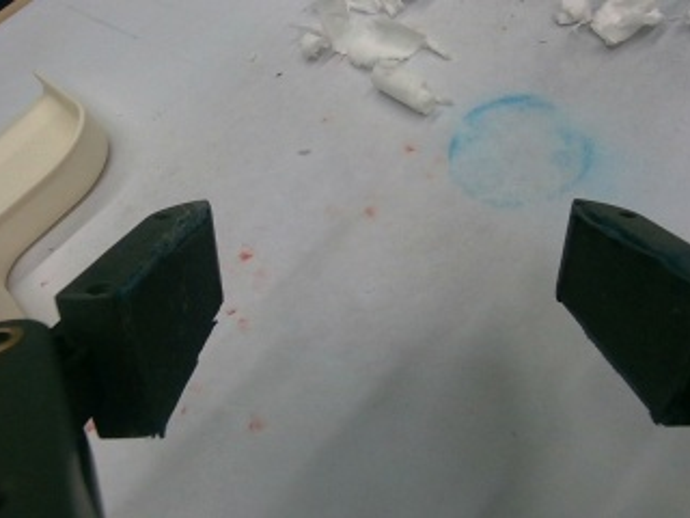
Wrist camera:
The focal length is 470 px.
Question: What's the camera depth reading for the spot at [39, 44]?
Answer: 31.5 centimetres

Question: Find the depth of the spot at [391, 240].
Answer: 15.0 centimetres

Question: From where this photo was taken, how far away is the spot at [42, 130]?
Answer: 24.5 centimetres

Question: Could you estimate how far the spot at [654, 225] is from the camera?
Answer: 8.5 centimetres

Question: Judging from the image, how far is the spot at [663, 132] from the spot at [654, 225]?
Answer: 7.6 centimetres

